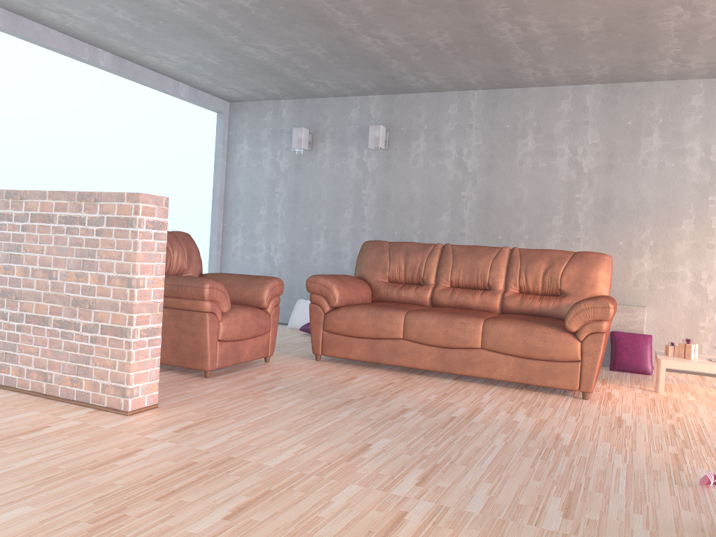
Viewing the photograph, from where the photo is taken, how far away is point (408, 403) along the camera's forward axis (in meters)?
3.53

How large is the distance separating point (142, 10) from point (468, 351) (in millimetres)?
3327

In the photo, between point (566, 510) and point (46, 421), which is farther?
point (46, 421)

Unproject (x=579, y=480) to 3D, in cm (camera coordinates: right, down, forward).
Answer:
(87, 83, 244)

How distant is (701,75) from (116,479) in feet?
17.2

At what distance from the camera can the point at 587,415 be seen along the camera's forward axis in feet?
11.5

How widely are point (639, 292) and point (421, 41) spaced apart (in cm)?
283

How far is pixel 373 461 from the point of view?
251 centimetres

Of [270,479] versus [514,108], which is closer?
[270,479]

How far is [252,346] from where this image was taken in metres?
4.26

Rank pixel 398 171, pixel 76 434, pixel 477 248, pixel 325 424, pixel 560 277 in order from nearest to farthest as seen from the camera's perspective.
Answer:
pixel 76 434, pixel 325 424, pixel 560 277, pixel 477 248, pixel 398 171

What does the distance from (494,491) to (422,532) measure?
49 centimetres

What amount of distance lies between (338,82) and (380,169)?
954mm

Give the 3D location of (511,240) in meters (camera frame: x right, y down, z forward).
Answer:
(1.44, -0.27, 5.81)

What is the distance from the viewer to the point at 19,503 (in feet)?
6.30

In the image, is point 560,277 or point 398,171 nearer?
point 560,277

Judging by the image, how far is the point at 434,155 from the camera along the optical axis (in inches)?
241

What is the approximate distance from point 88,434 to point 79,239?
987 millimetres

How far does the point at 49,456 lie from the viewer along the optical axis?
2340mm

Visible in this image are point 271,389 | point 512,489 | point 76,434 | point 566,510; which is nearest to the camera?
point 566,510

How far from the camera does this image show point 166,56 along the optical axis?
551 cm

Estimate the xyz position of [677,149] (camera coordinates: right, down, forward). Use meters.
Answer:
(2.71, -1.00, 5.26)

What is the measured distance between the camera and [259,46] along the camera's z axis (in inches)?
199
